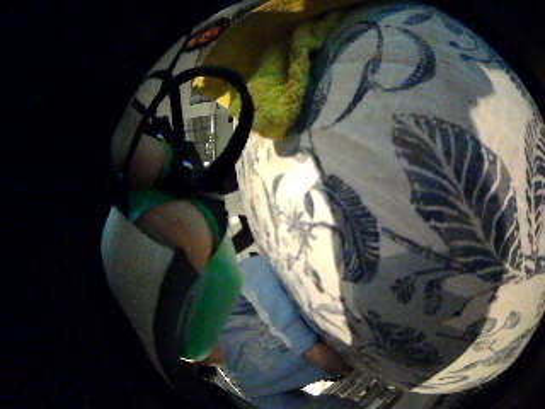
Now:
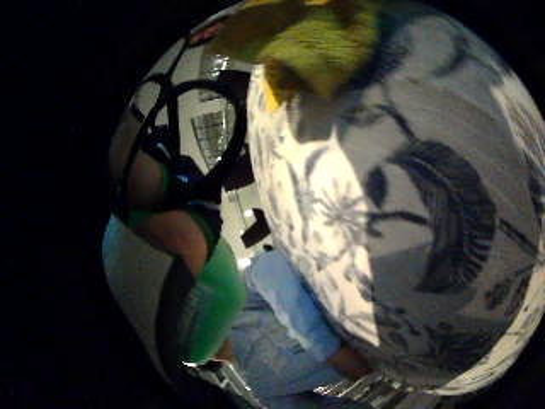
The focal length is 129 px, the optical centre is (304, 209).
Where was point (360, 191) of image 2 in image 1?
[302, 207]
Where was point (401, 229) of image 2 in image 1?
[325, 234]
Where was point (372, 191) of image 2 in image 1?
[307, 207]
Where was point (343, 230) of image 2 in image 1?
[297, 236]
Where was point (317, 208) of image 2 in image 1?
[282, 218]
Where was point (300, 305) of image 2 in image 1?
[277, 304]
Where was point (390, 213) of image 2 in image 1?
[319, 223]
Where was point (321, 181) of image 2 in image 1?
[281, 198]
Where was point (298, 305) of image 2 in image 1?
[276, 304]
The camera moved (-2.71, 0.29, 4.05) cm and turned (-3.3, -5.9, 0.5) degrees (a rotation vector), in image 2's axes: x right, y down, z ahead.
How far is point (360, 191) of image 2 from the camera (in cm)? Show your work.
In image 1: (302, 207)
Lens distortion: small
With the camera's turn undone = (302, 207) rotated by (3.3, 5.9, -0.5) degrees = (315, 199)
Disparity in x = 315 - 360 = -45 px
Pixels from centre = 315 - 304 = 11 px
Depth = (focal length * move right - pixels from centre * move ahead) / disparity = (129 * (-2.71) - 11 * 4.05) / (-45) = (-349.59 - 44.55) / (-45) = -394.14 / (-45) = 8.8 cm
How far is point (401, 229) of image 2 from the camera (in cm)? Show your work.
In image 1: (325, 234)
Lens distortion: too large to triangulate
Depth by eye ≈ 6.2 cm
